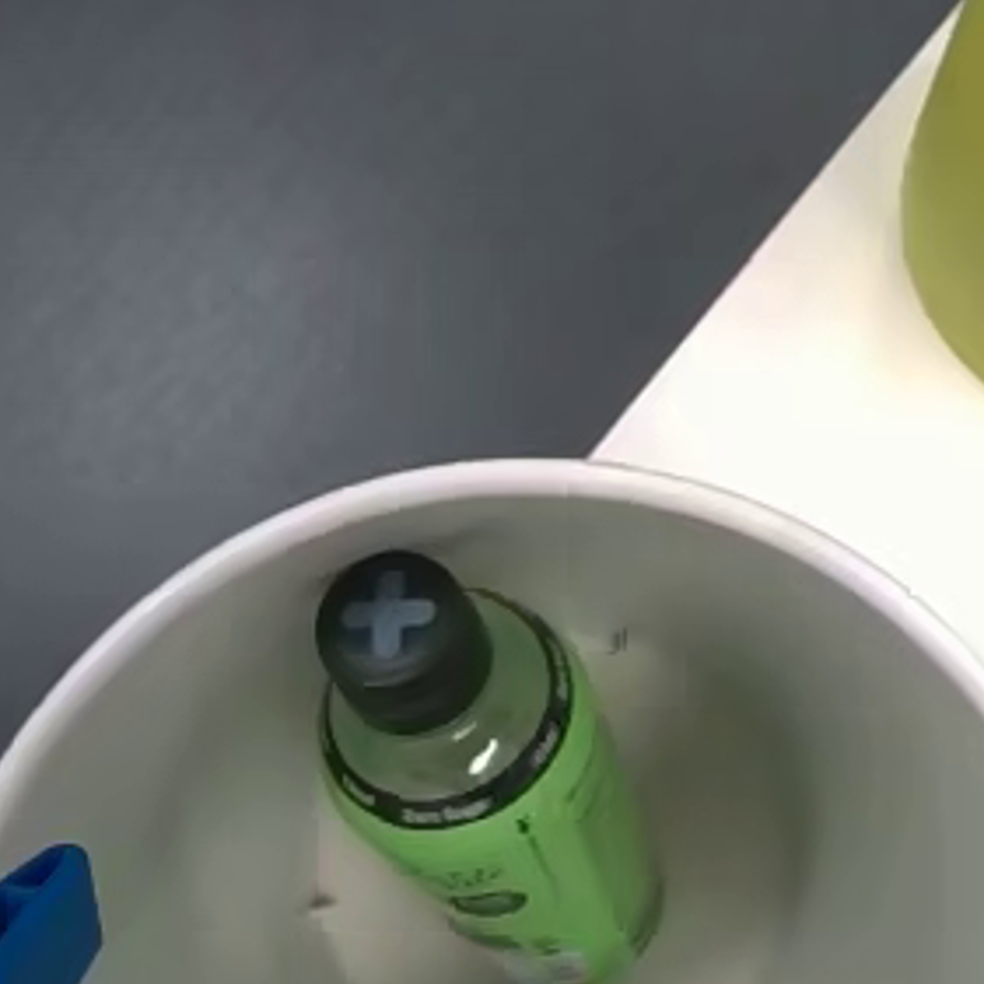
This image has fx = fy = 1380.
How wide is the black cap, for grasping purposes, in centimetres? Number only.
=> 3.5
